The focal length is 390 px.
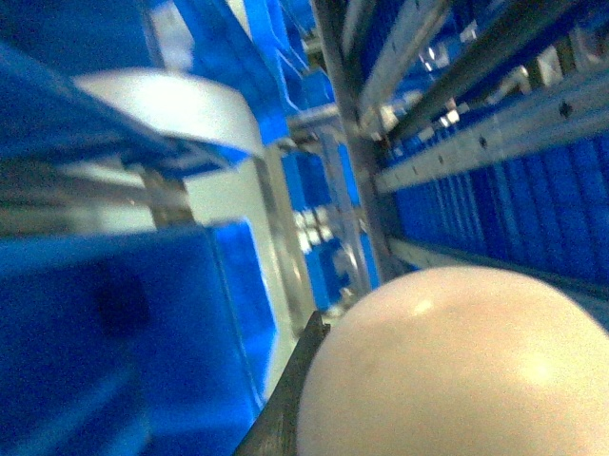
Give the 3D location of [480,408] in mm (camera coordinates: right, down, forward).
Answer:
(31, 32, 71)

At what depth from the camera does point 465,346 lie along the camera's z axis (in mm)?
77

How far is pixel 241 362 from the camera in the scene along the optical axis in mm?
592

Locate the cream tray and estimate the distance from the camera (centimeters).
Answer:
[447,370], 7.5 centimeters

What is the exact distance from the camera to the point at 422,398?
0.242ft

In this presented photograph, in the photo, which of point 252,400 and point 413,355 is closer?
point 413,355

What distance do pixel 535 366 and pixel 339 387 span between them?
3.9 cm

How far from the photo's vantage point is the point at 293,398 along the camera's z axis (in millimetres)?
87

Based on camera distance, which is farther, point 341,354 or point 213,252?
point 213,252

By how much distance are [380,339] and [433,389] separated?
16 millimetres

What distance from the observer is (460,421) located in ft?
0.231

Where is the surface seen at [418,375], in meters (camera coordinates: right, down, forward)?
(0.021, 0.028, 0.076)

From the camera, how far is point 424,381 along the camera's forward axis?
7.5 centimetres

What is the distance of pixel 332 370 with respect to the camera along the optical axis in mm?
88

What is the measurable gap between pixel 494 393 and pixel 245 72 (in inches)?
23.79

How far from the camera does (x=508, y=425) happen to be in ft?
0.225

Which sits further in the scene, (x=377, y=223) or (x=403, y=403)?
(x=377, y=223)
